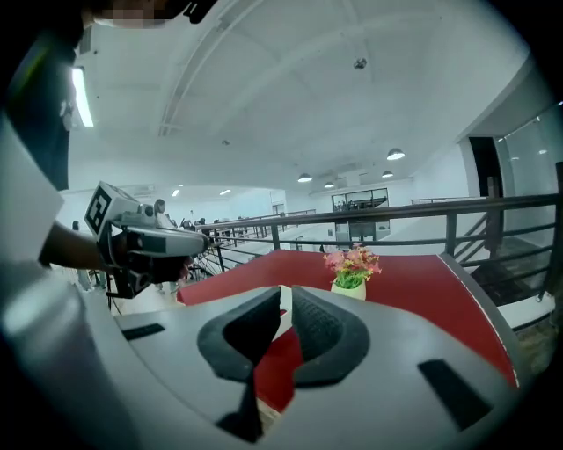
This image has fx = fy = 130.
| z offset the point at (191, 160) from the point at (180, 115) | 0.9 m |
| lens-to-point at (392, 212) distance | 0.7 m |
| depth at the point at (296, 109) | 2.7 m |
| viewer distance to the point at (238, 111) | 2.5 m |
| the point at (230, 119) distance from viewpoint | 2.7 m |
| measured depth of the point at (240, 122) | 2.9 m |
